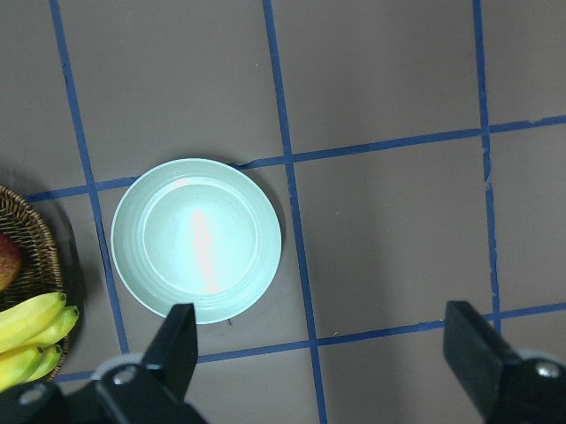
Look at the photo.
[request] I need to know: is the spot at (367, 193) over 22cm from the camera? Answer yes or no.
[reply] Yes
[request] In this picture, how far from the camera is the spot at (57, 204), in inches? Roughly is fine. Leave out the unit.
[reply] 20
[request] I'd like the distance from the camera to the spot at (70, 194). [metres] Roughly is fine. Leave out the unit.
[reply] 0.50
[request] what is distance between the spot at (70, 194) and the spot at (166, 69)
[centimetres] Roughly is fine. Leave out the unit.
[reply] 19
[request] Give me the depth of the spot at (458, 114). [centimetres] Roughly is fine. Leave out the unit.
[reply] 49
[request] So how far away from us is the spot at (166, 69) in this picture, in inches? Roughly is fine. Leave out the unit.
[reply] 19
